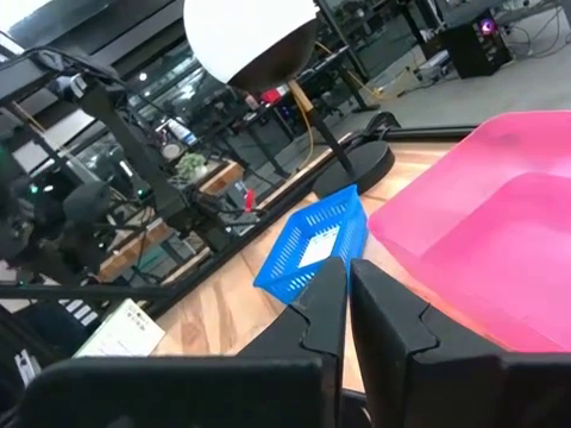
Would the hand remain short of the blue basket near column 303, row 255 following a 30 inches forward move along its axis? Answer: No.
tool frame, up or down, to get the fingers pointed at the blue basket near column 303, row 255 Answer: Down.
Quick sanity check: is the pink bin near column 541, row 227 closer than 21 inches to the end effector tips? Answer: Yes.
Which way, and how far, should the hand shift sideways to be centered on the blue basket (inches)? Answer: Left by 1.1 inches.
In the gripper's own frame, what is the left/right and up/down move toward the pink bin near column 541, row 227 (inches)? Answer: Right by 7.1 inches; down by 2.8 inches.
